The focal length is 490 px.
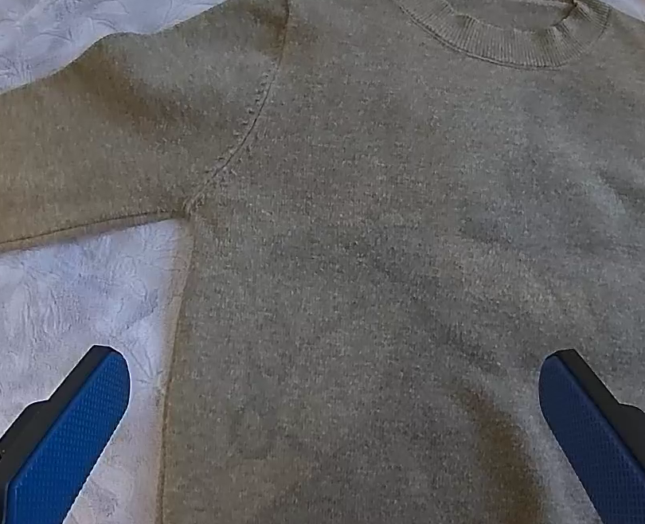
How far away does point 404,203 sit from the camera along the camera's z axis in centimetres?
29.1

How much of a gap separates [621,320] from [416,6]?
26.7 cm

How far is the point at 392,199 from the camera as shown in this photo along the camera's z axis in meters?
0.29

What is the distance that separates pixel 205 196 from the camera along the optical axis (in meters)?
0.30

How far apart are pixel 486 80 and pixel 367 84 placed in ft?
0.28

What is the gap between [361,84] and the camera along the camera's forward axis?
31.8cm

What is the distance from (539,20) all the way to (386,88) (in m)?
0.15

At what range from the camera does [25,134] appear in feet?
1.02

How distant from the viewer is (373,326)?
276mm

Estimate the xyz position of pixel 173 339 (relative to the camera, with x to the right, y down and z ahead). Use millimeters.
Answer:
(-87, 46, 278)

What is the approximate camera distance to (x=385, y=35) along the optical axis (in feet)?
1.07

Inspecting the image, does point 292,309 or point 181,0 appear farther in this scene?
point 181,0

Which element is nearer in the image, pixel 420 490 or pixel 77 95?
pixel 420 490

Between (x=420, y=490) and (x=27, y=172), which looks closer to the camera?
(x=420, y=490)

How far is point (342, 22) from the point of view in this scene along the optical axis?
33.0cm

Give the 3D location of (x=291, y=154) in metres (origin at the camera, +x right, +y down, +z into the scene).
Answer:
(-0.019, -0.067, 0.304)

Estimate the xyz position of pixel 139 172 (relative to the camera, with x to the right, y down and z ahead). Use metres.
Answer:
(-0.120, -0.057, 0.304)

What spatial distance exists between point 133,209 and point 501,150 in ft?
0.79

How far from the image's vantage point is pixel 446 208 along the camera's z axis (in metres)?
0.29

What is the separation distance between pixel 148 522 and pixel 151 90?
283 mm

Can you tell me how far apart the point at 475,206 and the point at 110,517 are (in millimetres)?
293
